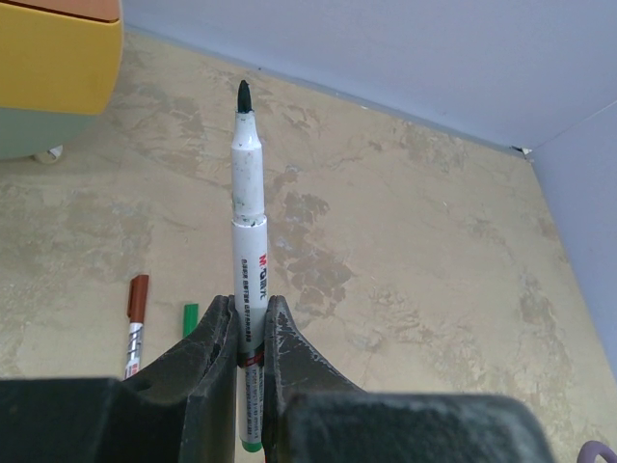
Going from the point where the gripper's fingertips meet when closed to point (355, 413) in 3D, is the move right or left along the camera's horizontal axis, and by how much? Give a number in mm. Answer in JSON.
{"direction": "right", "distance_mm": 22}

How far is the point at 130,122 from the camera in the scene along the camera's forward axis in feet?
1.330

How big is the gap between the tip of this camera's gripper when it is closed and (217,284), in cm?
24.9

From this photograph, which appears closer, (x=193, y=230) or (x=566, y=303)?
(x=193, y=230)

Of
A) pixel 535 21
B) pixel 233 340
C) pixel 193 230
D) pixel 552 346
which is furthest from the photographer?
pixel 552 346

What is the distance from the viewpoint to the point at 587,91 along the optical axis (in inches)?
28.67

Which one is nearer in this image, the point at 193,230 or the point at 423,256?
the point at 193,230

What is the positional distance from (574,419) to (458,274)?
0.248 meters

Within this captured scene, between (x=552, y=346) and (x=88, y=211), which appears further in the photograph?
(x=552, y=346)

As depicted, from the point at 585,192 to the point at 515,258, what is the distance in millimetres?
235

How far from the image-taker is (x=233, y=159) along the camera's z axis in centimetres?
10.2

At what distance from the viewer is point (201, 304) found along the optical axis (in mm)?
370

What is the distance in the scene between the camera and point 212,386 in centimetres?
7.1

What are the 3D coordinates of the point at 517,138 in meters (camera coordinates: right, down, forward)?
(0.398, -0.178, 0.827)

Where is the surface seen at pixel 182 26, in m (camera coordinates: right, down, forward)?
(-0.153, -0.248, 0.492)

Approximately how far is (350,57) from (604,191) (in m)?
0.515

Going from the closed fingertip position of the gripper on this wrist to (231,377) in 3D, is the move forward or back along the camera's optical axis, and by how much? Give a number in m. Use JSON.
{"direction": "back", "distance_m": 0.061}

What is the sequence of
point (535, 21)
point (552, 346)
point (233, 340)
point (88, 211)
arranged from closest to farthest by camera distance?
1. point (233, 340)
2. point (88, 211)
3. point (535, 21)
4. point (552, 346)

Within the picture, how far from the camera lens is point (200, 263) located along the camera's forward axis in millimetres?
385

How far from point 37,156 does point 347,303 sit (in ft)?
1.085

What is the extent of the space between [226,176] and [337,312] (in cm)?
18.8

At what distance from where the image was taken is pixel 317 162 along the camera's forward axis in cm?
52.4

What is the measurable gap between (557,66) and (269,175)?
0.500 meters

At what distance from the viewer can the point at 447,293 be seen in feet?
1.812

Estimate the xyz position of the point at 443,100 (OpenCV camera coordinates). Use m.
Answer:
(0.219, -0.213, 0.695)

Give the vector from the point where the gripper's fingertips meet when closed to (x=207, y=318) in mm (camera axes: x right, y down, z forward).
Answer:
(-8, -2, -37)

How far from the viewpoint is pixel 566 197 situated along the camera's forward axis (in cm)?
80.4
